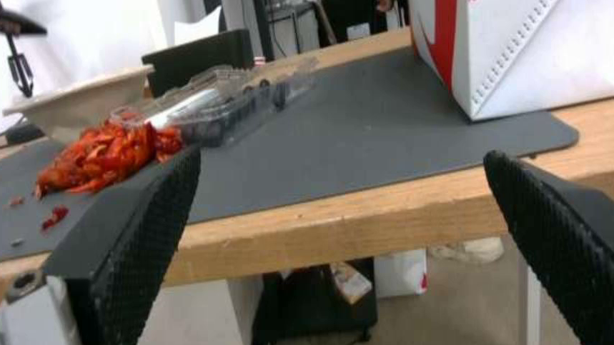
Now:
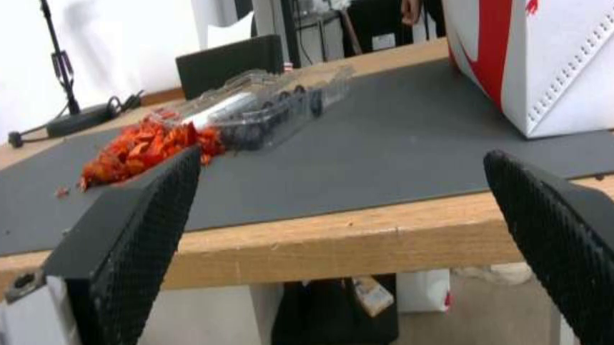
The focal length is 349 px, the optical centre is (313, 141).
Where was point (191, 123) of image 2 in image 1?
[149, 124]
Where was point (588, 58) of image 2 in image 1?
[524, 42]
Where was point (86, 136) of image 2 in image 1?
[46, 141]
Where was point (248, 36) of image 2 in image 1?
[216, 32]
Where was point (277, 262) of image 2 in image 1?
[228, 258]
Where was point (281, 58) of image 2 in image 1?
[250, 52]
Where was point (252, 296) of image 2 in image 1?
[230, 291]
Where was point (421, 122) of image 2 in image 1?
[378, 111]
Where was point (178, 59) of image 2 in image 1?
[144, 58]
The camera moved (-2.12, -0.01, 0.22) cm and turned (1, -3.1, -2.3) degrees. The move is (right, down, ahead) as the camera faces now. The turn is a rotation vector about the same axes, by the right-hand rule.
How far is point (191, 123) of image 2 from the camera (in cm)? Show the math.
Match in image 1: (149, 124)
Lens distortion: small
Corrected for the turn = (149, 124) rotated by (-1, 3.1, 2.3) degrees = (172, 124)
Parallax in x = 172 - 191 = -19 px
Pixels from centre = 172 - 313 = -141 px
Depth = (focal length × move right - pixels from centre × move ahead) / parallax = (349 × (-2.12) - (-141) × 0.22) / (-19) = (-739.88 - (-31.02)) / (-19) = -708.86 / (-19) = 37.3 cm
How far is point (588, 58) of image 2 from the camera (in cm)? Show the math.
Match in image 1: (524, 42)
Lens distortion: small, but non-square pixels can throw off triangulation
Estimated depth ≈ 23.3 cm
